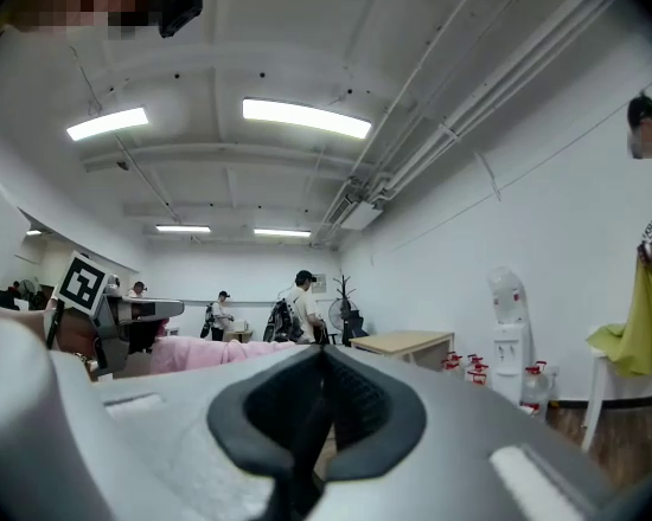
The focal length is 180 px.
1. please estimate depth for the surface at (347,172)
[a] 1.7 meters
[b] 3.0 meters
[b]
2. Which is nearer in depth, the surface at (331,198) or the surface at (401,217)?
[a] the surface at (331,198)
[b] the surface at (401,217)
[b]
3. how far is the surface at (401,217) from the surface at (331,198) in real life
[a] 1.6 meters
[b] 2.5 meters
[a]
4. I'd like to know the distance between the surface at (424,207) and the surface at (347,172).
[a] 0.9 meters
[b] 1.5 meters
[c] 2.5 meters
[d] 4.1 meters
[b]
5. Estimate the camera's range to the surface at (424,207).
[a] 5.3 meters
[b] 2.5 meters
[b]
